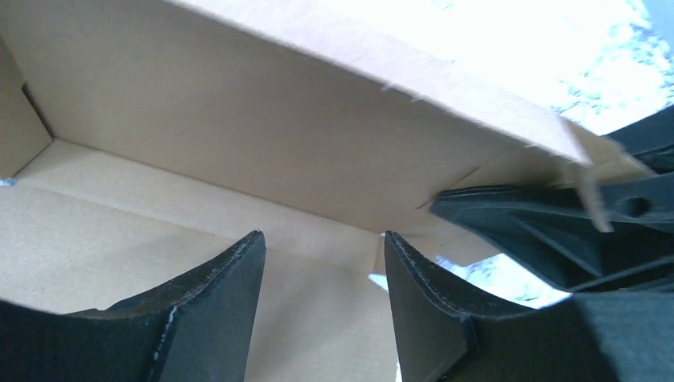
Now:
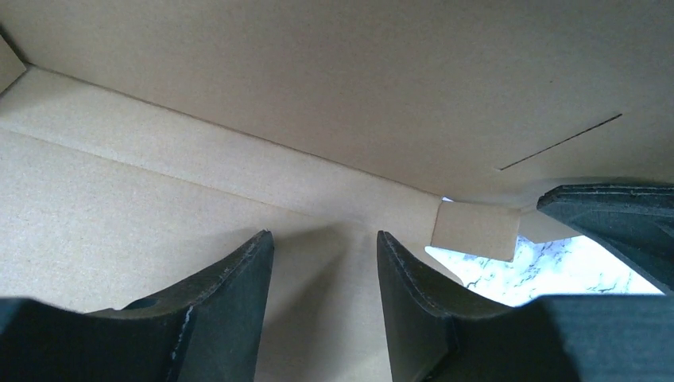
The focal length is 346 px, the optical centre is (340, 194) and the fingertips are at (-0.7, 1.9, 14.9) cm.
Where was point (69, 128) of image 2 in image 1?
[81, 184]
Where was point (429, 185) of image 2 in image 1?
[368, 223]
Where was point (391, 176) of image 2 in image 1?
[337, 217]
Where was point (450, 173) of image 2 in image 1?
[381, 212]
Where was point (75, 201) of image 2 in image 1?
[83, 241]
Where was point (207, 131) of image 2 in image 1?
[189, 185]
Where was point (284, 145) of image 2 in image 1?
[251, 194]
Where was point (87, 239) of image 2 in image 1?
[90, 271]
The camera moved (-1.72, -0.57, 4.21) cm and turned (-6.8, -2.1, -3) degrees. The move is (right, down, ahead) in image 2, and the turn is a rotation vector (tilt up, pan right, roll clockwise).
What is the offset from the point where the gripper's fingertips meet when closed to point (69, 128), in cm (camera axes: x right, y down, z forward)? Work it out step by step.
Match in image 1: (81, 184)
Lens distortion: small
Without the rotation = (81, 184) rotated by (6.8, 2.1, 3) degrees = (99, 130)
Parallax in x = 99 - 69 = 30 px
Pixels from centre = 99 - 340 = -241 px
Depth = (focal length · move right - pixels from centre · move ahead) / parallax = (346 · (-1.72) - (-241) · 4.21) / 30 = (-595.12 - (-1014.61)) / 30 = 419.49 / 30 = 14.0 cm
Right of the camera ≈ -11.2 cm
Down from the camera ≈ -2.7 cm
Offset = (right, down, depth) - fingertips = (-11.2, -2.7, 14.0) - (-0.7, 1.9, 14.9) = (-10.5, -4.6, -0.9) cm
Between the fingers? no
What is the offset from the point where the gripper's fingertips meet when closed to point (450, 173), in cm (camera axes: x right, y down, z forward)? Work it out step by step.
Match in image 1: (381, 212)
Lens distortion: small
Without the rotation = (381, 212) rotated by (6.8, 2.1, 3) degrees = (394, 173)
Parallax in x = 394 - 450 = -56 px
Pixels from centre = 394 - 340 = 54 px
Depth = (focal length · move right - pixels from centre · move ahead) / parallax = (346 · (-1.72) - 54 · 4.21) / (-56) = (-595.12 - 227.34) / (-56) = -822.46 / (-56) = 14.7 cm
Right of the camera = (x - centre x) · depth / focal length = (450 - 340) · 14.7 / 346 = 4.7 cm
Down from the camera = (y - centre y) · depth / focal length = (173 - 194) · 14.7 / 346 = -0.9 cm
Offset = (right, down, depth) - fingertips = (4.7, -0.9, 14.7) - (-0.7, 1.9, 14.9) = (5.4, -2.8, -0.2) cm
Between the fingers? no
